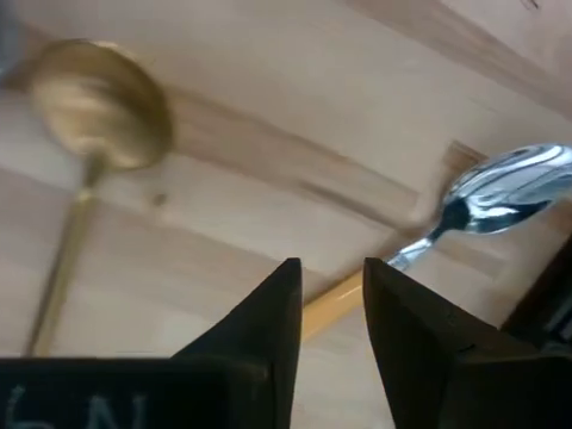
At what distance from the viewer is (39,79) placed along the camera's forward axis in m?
0.132

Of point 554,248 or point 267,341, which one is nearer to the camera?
point 267,341

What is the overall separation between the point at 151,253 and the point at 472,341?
5.87 inches

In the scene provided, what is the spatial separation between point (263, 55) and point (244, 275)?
0.100 meters

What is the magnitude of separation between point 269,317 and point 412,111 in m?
0.126

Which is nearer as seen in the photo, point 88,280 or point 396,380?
point 396,380

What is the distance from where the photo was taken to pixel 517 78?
6.37 inches

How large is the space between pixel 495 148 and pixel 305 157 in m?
0.089

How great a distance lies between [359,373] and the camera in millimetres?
224

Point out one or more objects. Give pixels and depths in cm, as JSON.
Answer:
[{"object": "orange-handled spoon", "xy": [485, 215], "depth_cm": 17.7}]

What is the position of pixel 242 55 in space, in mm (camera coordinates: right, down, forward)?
(-16, -61, 149)

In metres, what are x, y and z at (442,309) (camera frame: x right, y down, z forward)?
(0.031, 0.019, 0.074)

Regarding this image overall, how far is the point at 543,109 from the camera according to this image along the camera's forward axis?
0.553ft

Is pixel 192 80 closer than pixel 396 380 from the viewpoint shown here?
No

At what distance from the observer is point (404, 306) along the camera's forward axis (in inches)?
2.99

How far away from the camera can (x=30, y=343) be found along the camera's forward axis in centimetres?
19.3

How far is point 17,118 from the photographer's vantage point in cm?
15.1

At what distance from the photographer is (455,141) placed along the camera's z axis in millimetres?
171
